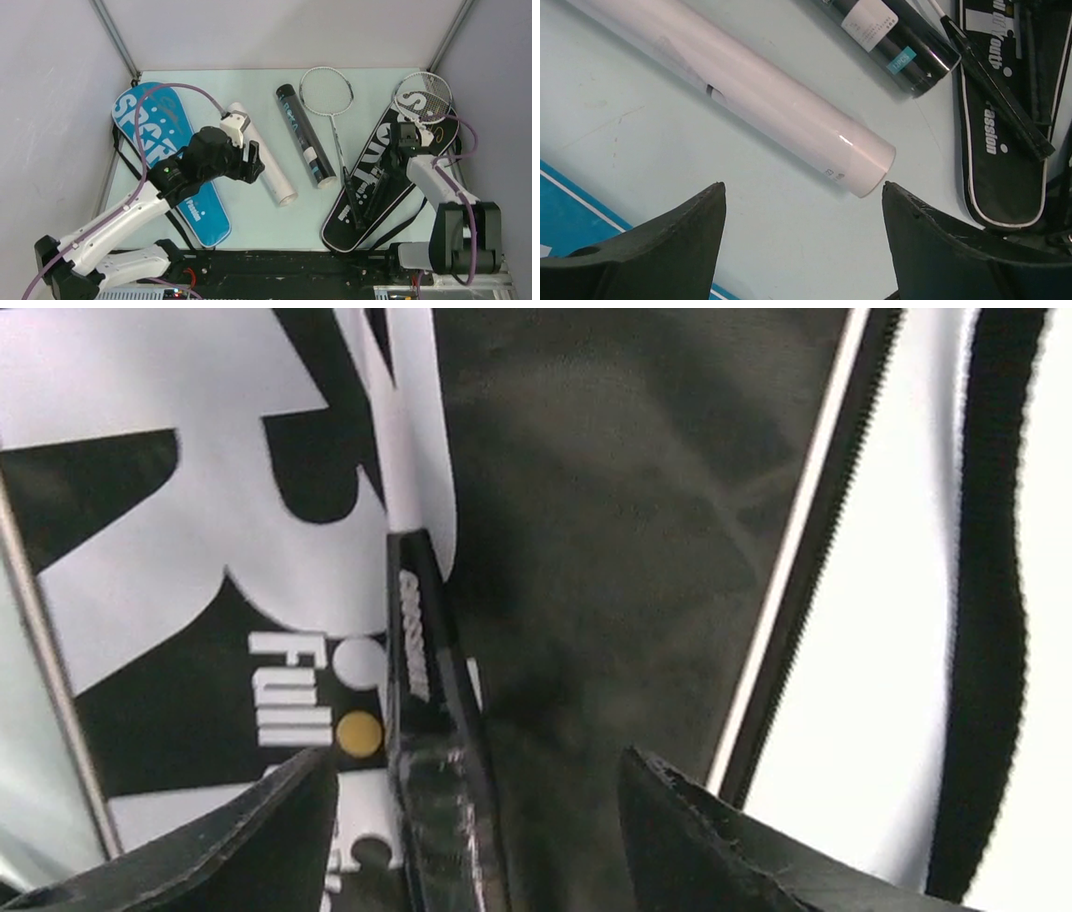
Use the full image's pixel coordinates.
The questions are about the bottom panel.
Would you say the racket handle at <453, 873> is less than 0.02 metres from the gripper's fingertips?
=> no
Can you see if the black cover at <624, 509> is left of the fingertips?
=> no
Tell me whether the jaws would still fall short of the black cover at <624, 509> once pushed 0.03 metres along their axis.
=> yes
